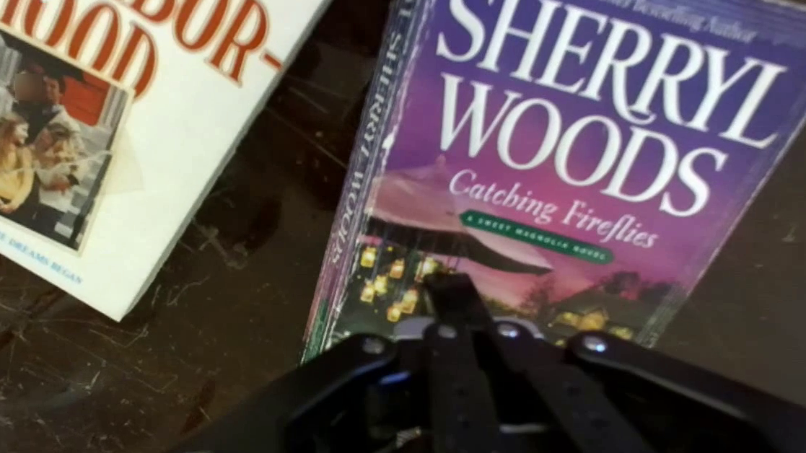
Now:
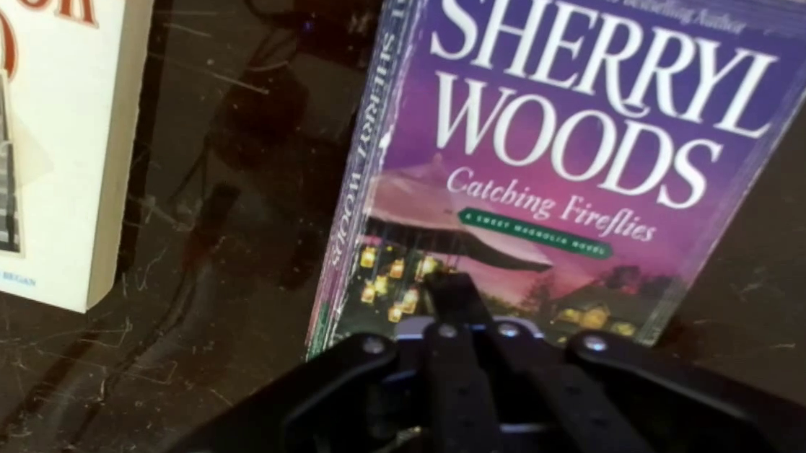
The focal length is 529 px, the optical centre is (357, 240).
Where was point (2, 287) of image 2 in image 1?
[45, 275]
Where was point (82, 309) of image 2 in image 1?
[118, 317]
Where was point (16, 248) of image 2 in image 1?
[75, 246]
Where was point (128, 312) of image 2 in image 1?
[149, 321]
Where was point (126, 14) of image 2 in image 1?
[270, 85]
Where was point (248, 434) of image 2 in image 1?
on the gripper
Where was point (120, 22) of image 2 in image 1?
[263, 90]
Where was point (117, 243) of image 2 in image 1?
[165, 259]
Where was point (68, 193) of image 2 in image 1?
[148, 215]
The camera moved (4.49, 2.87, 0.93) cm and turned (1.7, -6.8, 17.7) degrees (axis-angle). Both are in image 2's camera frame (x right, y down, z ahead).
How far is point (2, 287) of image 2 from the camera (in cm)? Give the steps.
In image 1: (45, 275)
Lens distortion: small
With the camera's turn undone = (45, 275) rotated by (-1.7, 6.8, -17.7) degrees = (148, 367)
Parallax in x = 148 - 2 = 146 px
Pixels from centre = 148 - 357 = -209 px
Depth = (focal length * move right - pixels from centre * move ahead) / parallax = (529 * 4.49 - (-209) * 0.93) / 146 = (2375.21 - (-194.37)) / 146 = 2569.58 / 146 = 17.6 cm
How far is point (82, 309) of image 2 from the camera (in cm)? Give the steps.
In image 1: (118, 317)
Lens distortion: small
With the camera's turn undone = (118, 317) rotated by (-1.7, 6.8, -17.7) degrees = (223, 387)
Parallax in x = 223 - 82 = 141 px
Pixels from centre = 223 - 357 = -134 px
Depth = (focal length * move right - pixels from centre * move ahead) / parallax = (529 * 4.49 - (-134) * 0.93) / 141 = (2375.21 - (-124.62)) / 141 = 2499.83 / 141 = 17.7 cm
